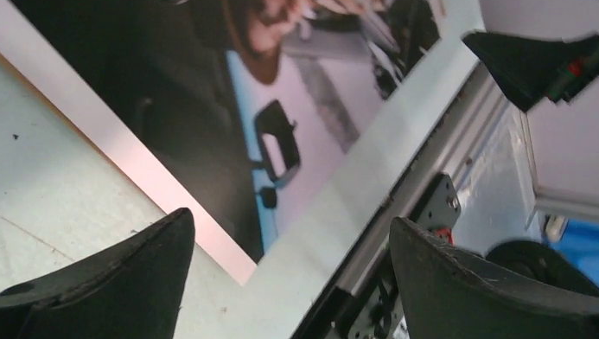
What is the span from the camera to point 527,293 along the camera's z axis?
73 mm

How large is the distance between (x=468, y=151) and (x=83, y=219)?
396 millimetres

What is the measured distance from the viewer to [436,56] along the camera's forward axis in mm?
366

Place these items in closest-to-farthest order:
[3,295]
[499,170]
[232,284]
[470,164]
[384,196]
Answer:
[3,295], [232,284], [384,196], [470,164], [499,170]

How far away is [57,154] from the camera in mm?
167

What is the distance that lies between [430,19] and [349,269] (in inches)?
9.48

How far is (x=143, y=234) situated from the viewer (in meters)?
0.120

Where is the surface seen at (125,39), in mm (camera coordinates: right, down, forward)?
(-84, -62, 178)

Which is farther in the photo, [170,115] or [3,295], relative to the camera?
[170,115]

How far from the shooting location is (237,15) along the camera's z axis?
216mm

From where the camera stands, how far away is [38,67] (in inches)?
6.23

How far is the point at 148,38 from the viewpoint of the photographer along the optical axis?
185mm

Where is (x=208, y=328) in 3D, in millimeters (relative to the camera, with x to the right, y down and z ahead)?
(-59, 103, 235)

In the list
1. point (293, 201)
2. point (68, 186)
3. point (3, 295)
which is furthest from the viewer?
point (293, 201)

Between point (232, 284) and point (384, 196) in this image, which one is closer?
point (232, 284)

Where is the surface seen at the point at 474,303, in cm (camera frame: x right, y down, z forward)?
(3.8, 2.9, 7.9)

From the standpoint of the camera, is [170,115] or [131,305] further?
[170,115]

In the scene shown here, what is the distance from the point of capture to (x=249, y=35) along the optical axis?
0.223m

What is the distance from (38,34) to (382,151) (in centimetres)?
25.6

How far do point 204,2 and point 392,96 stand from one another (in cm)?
18.4

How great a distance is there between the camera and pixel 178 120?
0.658ft

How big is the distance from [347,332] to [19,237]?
25.5 cm

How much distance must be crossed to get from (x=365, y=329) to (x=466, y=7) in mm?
337
